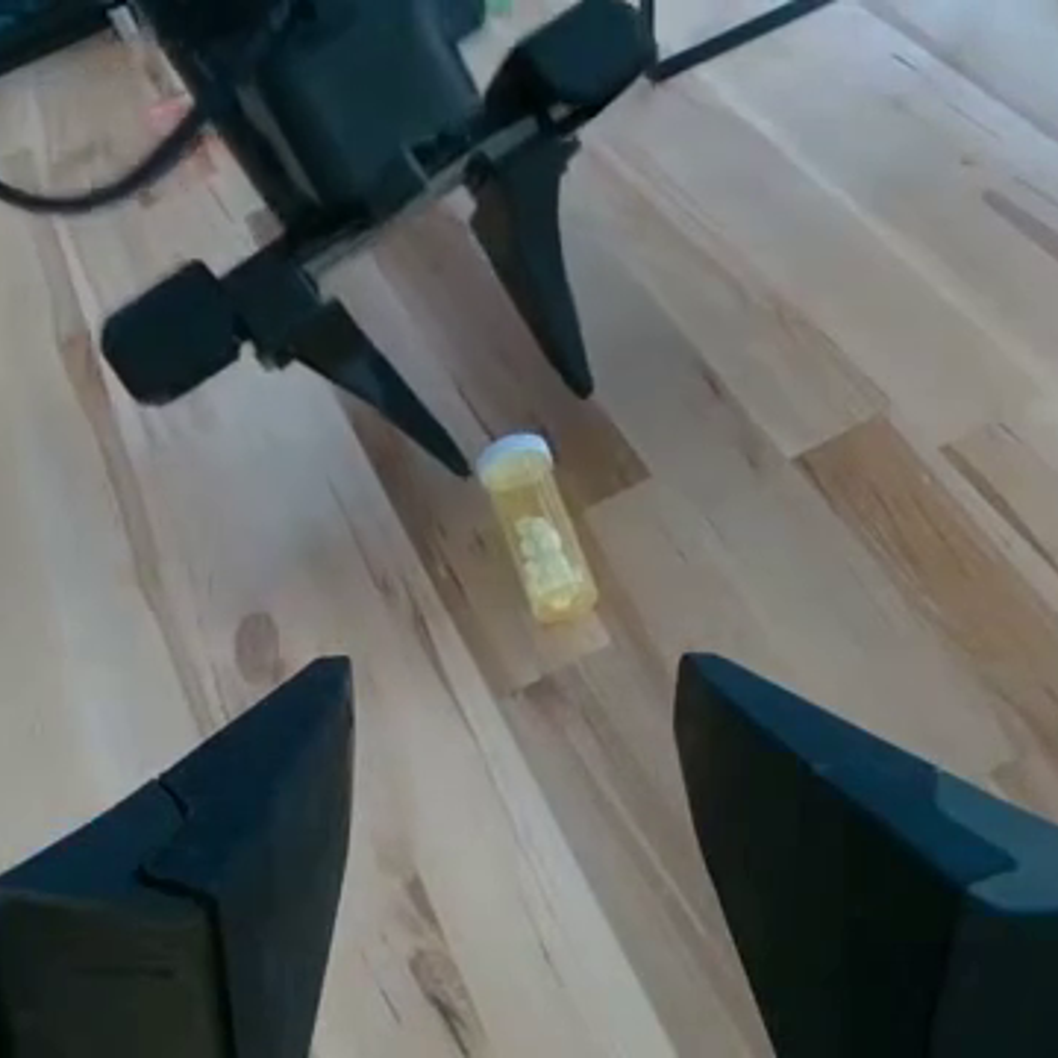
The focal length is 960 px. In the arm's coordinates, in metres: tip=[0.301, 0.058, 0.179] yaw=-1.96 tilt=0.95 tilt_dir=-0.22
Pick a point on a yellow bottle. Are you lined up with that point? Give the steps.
Yellow bottle: at (515, 459)
Going straight down, the gripper lands at: (629, 955)
Offset right in the picture ≈ -0.022 m
Offset up in the picture ≈ 0.157 m
Picture right, in the arm's axes = (cos(yaw), sin(yaw)) = (cos(-1.96), sin(-1.96)) = (-0.379, -0.925)
Picture up, in the arm's axes = (-sin(yaw), cos(yaw)) = (0.925, -0.379)
Move = offset right × picture right + offset up × picture up = -0.022 × (-0.379, -0.925) + 0.157 × (0.925, -0.379) = (0.154, -0.039) m
New position = tip + move = (0.301, 0.058) + (0.154, -0.039) = (0.455, 0.019) m
Distance to move = √(0.154² + (-0.039)²) = 0.159 m
Lined up (within 0.02 m)? 0.159 ≥ 0.02, so no
